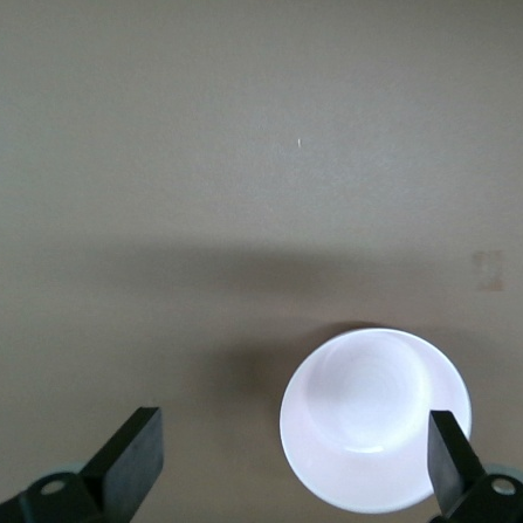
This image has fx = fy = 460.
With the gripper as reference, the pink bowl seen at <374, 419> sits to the right.
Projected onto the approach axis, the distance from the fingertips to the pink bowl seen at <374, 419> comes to 15 cm.
